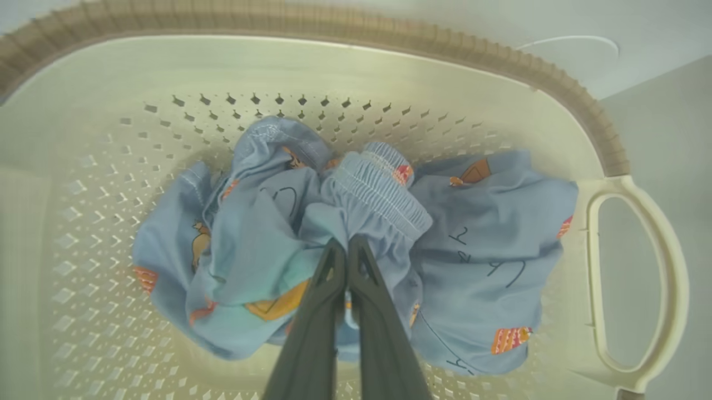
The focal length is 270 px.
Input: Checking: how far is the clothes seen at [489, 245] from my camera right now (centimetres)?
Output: Looks like 14.3 centimetres.
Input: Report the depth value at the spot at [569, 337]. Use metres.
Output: The camera is 0.161 metres from the spot at [569, 337].
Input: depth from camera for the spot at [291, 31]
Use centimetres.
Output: It's about 10.9 centimetres away.
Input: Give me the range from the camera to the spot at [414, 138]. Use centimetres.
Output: Depth: 18.7 centimetres.
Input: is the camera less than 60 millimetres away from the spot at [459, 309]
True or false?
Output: False.
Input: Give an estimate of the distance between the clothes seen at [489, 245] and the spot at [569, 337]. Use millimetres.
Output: approx 86 millimetres
